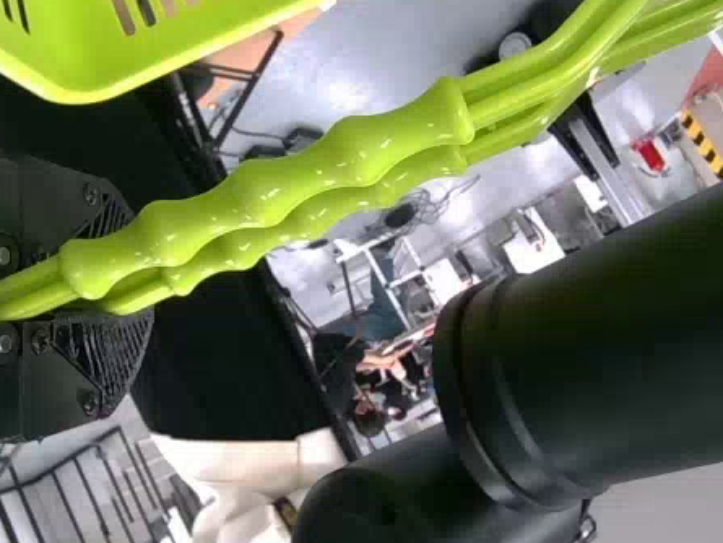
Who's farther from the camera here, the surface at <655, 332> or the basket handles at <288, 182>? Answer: The surface at <655, 332>
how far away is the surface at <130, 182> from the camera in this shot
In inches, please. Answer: 43.8 in
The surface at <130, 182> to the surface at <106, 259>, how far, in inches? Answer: 40.4 in
